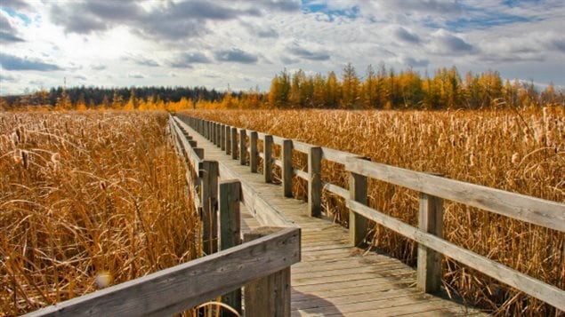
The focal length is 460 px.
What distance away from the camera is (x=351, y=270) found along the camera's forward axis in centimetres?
440

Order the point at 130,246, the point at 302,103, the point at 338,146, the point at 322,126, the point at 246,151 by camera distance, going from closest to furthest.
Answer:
the point at 130,246
the point at 338,146
the point at 322,126
the point at 246,151
the point at 302,103

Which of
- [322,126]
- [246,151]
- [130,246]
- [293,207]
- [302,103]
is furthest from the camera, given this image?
[302,103]

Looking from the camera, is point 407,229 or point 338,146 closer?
point 407,229

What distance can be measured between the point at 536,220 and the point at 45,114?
12524 millimetres

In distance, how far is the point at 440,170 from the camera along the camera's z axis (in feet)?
18.2

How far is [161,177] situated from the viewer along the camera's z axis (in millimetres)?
4570

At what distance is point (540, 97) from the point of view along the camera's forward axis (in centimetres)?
524

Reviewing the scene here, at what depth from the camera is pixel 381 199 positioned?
17.9 ft

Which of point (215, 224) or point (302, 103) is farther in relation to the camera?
point (302, 103)

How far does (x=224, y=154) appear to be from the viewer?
14695 mm

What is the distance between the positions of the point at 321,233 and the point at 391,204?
0.96m

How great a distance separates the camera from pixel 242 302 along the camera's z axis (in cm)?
370

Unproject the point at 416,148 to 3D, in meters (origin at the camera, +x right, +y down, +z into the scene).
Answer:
(1.83, -0.13, 6.21)

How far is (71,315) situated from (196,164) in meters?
3.04

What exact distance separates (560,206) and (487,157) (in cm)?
227

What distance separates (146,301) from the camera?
1454 mm

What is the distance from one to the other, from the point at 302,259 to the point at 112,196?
2.02 m

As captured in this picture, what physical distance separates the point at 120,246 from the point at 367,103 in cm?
6069

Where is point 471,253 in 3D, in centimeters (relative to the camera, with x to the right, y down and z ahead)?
(142, 72, 343)

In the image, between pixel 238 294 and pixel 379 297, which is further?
pixel 379 297

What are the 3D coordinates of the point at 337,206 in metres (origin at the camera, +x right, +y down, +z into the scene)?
(0.77, 0.67, 6.37)

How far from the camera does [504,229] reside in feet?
12.8
